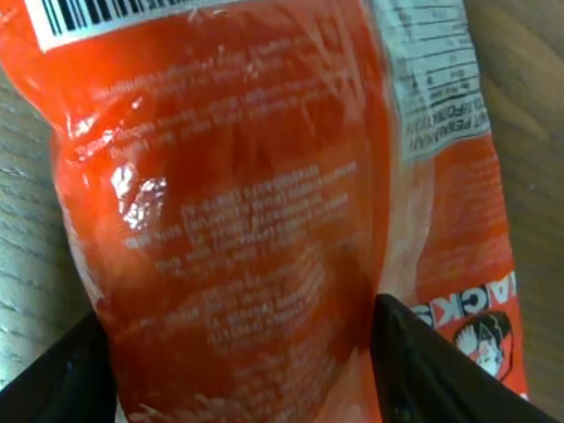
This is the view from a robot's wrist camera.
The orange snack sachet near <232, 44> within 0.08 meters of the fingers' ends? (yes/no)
Yes
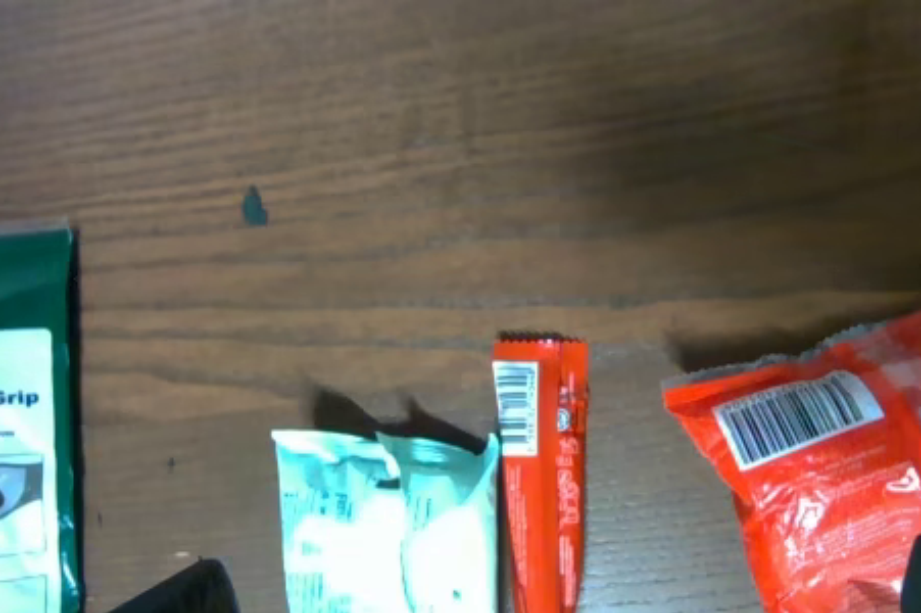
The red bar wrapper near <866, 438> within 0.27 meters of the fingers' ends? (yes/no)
Yes
